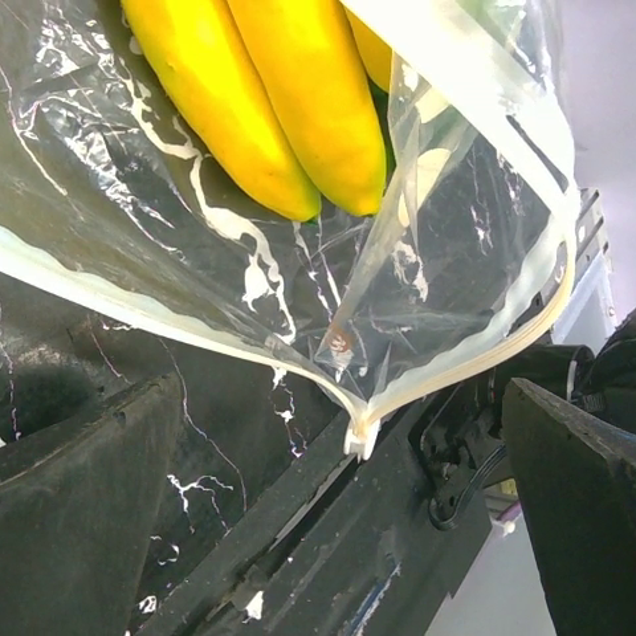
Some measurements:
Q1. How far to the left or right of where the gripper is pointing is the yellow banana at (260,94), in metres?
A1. left: 0.028m

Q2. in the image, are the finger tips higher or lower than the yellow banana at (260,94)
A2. lower

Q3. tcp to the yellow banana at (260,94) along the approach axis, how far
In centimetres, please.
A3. about 10.5cm

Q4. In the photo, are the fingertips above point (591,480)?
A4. yes

